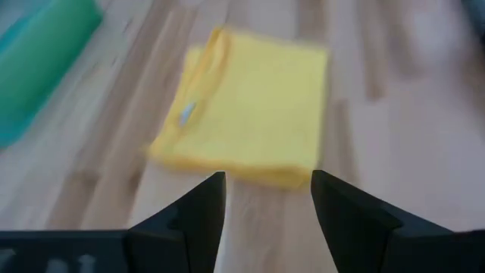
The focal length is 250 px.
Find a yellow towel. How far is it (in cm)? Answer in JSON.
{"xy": [241, 129], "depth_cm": 23.1}
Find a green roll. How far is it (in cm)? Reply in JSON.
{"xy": [42, 42], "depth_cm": 29.5}
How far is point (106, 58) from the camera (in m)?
0.332
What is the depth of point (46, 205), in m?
0.231
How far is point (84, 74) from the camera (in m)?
0.320
